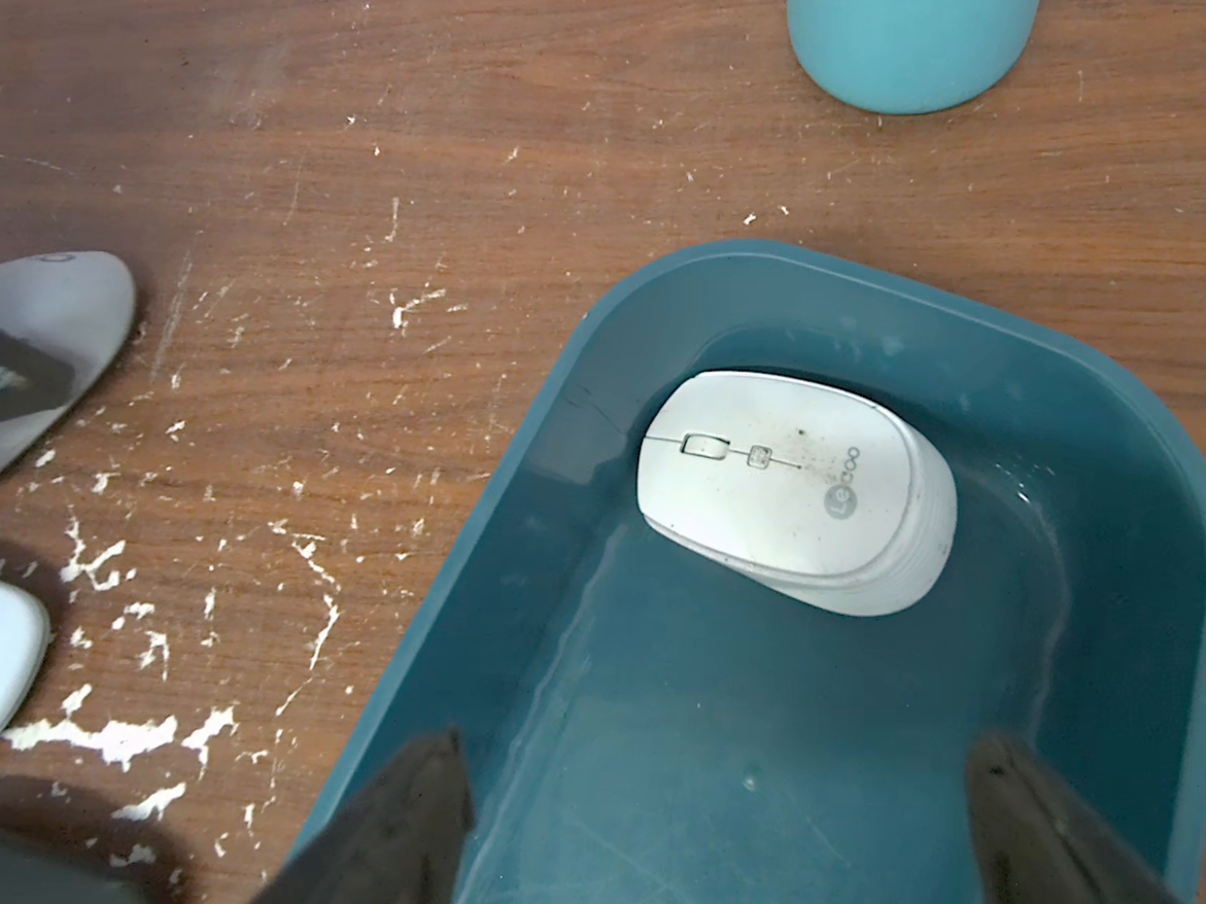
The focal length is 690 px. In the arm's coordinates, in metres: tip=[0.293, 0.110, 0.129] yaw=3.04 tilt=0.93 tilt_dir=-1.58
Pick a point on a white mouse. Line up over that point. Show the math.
White mouse: pixel (792, 481)
Going straight down, the gripper lands at: (759, 765)
Error right in the picture ~ 0.013 m
Error up in the picture ~ 0.069 m
Picture right, in the arm's axes = (cos(yaw), sin(yaw)) = (cos(3.04), sin(3.04)) = (-0.995, 0.101)
Picture up, in the arm's axes = (-sin(yaw), cos(yaw)) = (-0.101, -0.995)
Move = error right * picture right + error up * picture up = 0.013 * (-0.995, 0.101) + 0.069 * (-0.101, -0.995) = (-0.020, -0.067) m
Target = tip + move = (0.293, 0.110) + (-0.020, -0.067) = (0.273, 0.043) m
Length of the move = sqrt((-0.020)**2 + (-0.067)**2) = 0.070 m
Lined up to begin with (within 0.02 m)? 0.070 >= 0.02, so no
